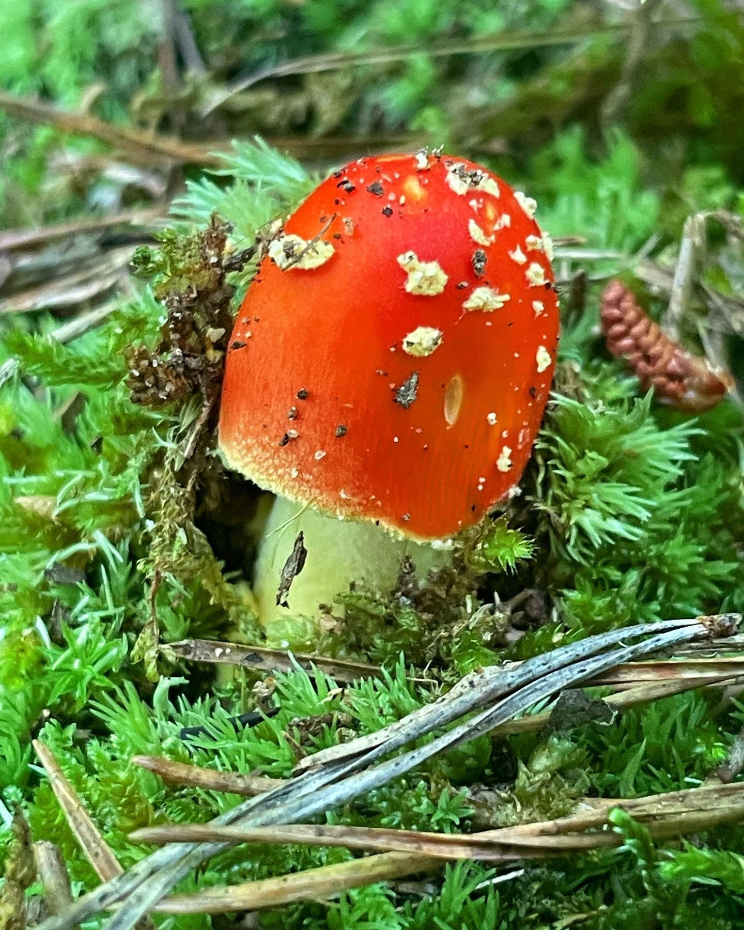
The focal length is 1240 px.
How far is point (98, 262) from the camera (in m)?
0.167
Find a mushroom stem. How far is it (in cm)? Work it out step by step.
Location: (327, 563)
Endpoints: (253, 582), (446, 551)
Apparent size = √((446 - 253)² + (582 - 551)²) = 195 px
Physical size ≈ 2.0 cm
Distance from the camera = focal length · physical size / apparent size = 1240 · 2.0 / 195 = 12.7 cm
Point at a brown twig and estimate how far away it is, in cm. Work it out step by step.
Location: (208, 776)
Endpoints: (132, 760), (283, 784)
Apparent size = √((283 - 132)² + (784 - 760)²) = 153 px
Physical size ≈ 1.3 cm
Distance from the camera = focal length · physical size / apparent size = 1240 · 1.3 / 153 = 10.5 cm
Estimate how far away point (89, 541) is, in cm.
13.0
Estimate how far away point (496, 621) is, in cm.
11.8
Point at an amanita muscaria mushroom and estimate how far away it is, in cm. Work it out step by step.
Location: (387, 367)
Endpoints: (305, 613), (461, 159)
Apparent size = √((461 - 305)² + (613 - 159)²) = 480 px
Physical size ≈ 4.5 cm
Distance from the camera = focal length · physical size / apparent size = 1240 · 4.5 / 480 = 11.6 cm
